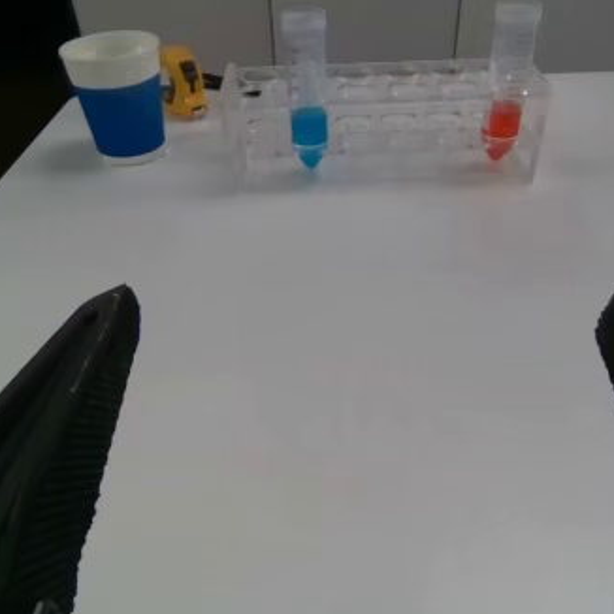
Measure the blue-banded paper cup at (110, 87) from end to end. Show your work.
Physical size ≈ 10.6 cm
Edge pixels: (108, 33), (115, 163)
Apparent size = √((115 − 108)² + (163 − 33)²) = 130 px
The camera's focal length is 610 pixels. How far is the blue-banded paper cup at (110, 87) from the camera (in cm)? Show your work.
Distance = focal length × physical size / apparent size = 610 × 10.6 / 130 = 49.7 cm
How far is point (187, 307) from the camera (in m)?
0.362
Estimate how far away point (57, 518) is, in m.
0.077
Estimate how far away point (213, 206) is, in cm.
45.5
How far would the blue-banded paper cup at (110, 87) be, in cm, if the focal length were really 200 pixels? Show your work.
Distance = focal length × physical size / apparent size = 200 × 10.6 / 130 = 16.3 cm
